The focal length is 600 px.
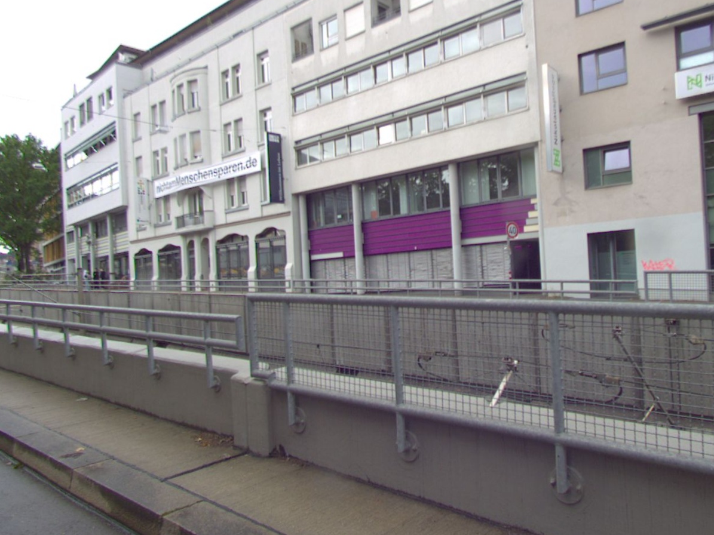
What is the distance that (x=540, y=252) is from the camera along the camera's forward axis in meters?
28.1

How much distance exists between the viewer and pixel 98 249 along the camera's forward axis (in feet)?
188

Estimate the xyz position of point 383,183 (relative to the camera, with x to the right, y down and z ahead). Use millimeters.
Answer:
(1467, -4421, 32332)

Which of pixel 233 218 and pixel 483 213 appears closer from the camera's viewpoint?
pixel 483 213

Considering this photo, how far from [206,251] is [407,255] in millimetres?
17802

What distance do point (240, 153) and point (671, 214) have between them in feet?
86.2

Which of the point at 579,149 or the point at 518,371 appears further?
the point at 579,149

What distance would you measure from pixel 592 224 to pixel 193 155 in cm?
2827

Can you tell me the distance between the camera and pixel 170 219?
45.1 meters

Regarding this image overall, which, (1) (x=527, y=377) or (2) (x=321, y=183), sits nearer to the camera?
(1) (x=527, y=377)

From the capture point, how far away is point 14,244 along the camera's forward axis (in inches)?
2960

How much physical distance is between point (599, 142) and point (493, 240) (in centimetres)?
624

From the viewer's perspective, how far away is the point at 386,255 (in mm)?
31074

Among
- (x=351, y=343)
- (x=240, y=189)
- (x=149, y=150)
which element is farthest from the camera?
(x=149, y=150)

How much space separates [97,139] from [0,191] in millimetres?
29789

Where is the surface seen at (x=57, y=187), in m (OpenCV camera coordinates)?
(-35.22, -9.21, 73.17)

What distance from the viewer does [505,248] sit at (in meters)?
26.1

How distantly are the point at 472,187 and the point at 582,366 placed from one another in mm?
17764

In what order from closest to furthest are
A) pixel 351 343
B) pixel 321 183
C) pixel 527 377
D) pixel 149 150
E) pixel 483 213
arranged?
pixel 527 377 < pixel 351 343 < pixel 483 213 < pixel 321 183 < pixel 149 150

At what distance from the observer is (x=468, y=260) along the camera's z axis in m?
27.4

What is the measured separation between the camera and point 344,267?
109ft

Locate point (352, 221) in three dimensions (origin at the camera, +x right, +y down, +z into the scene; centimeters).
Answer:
(-22, -286, 3804)

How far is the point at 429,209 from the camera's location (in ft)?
103
